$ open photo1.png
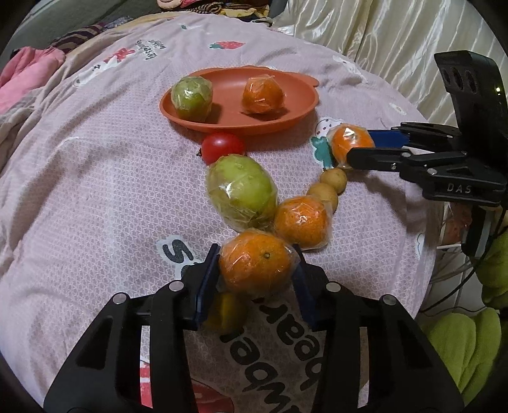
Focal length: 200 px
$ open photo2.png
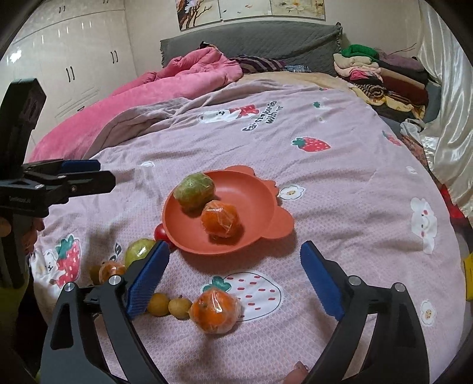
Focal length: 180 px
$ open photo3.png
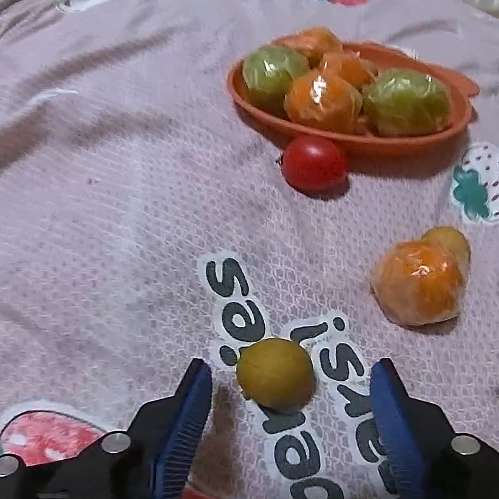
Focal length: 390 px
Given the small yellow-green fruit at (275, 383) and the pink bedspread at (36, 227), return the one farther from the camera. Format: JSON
{"value": "pink bedspread"}

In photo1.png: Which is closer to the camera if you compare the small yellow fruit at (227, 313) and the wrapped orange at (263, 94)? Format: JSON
{"value": "small yellow fruit"}

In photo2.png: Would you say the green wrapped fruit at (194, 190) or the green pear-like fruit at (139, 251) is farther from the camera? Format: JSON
{"value": "green wrapped fruit"}

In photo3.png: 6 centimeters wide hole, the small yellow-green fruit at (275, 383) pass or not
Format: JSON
{"value": true}

